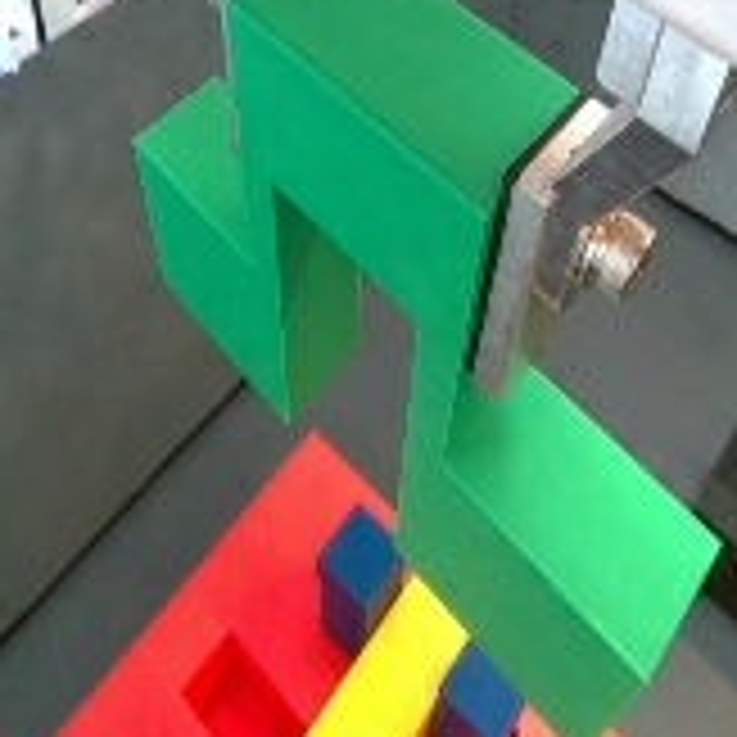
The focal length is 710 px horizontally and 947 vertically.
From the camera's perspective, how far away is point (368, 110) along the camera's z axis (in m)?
0.131

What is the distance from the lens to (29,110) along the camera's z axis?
417 millimetres

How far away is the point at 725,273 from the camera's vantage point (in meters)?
0.571

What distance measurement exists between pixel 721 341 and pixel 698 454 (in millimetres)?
85

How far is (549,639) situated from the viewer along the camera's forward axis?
0.549ft

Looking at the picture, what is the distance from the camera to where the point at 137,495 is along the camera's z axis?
46.6 centimetres

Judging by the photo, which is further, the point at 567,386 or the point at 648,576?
the point at 567,386

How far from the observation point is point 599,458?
171 millimetres

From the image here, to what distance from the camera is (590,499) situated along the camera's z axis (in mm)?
166

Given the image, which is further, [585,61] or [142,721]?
[585,61]

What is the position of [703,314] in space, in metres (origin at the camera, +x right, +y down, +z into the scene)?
(0.255, -0.031, 0.551)

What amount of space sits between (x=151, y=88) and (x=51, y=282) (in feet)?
0.386

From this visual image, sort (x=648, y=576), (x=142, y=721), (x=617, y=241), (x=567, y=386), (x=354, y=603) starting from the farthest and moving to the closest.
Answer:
(x=567, y=386)
(x=142, y=721)
(x=354, y=603)
(x=648, y=576)
(x=617, y=241)

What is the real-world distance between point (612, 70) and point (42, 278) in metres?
0.394

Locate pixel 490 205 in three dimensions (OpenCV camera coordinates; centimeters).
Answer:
(2.0, -2.1, 12.0)

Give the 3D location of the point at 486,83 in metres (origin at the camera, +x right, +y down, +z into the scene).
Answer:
(0.022, -0.041, 0.136)

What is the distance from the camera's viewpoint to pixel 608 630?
5.98 inches

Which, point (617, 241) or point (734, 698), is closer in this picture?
point (617, 241)

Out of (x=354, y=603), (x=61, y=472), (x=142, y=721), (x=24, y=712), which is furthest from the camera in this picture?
(x=61, y=472)

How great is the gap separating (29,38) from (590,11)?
471mm

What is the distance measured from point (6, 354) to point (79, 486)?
2.93 inches

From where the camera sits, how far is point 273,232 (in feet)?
0.580

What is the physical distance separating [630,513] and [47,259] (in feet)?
1.222
